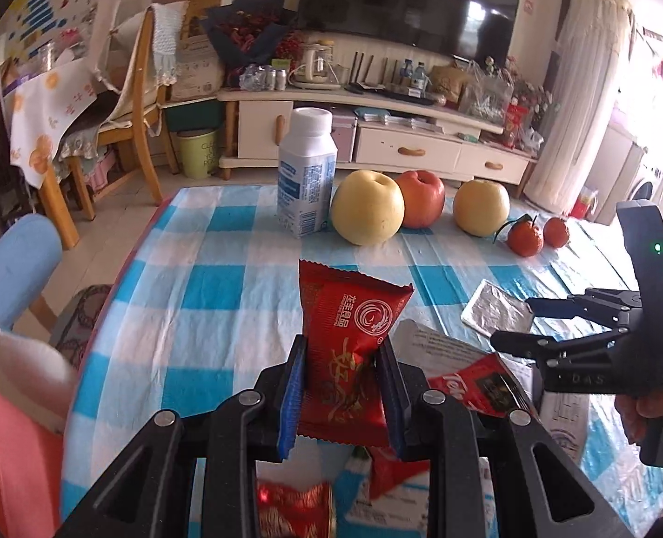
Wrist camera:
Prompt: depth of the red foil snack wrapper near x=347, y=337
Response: About 109 mm from the camera.

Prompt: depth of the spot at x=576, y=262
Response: About 351 mm from the camera.

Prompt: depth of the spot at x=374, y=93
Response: About 1223 mm from the camera.

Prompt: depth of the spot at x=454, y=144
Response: About 1289 mm from the camera.

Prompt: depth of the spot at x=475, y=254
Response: About 329 mm from the camera.

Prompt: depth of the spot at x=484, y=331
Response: About 211 mm from the camera.

